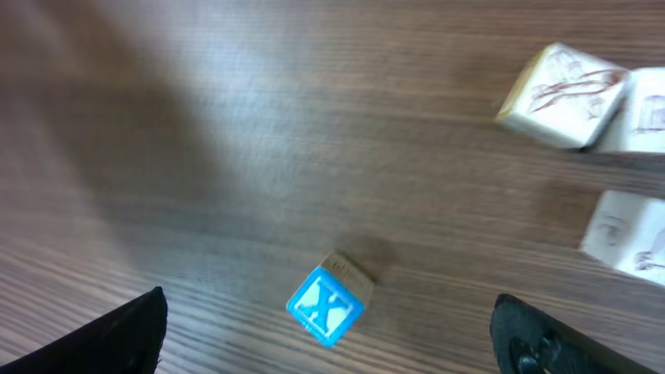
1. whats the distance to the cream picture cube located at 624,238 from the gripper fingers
12.0 centimeters
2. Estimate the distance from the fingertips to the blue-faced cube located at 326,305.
6.7 centimeters
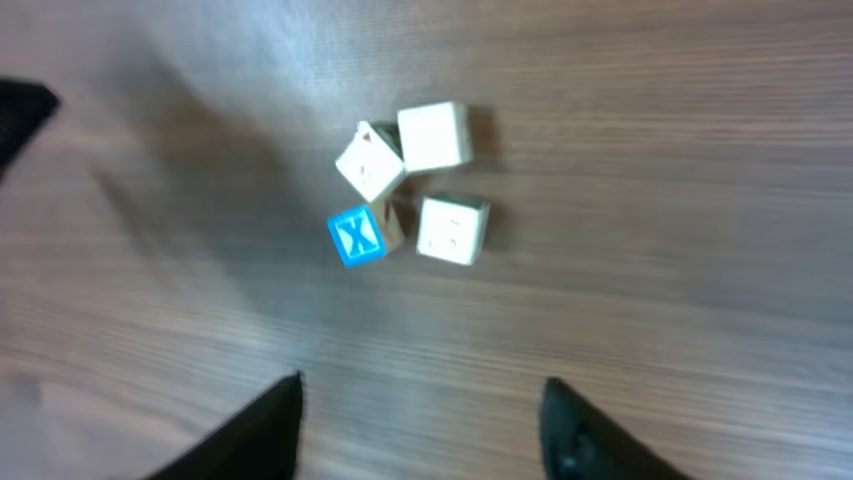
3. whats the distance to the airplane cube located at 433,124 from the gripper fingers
14.4 centimeters
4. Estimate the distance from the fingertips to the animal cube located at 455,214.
13.1 centimeters
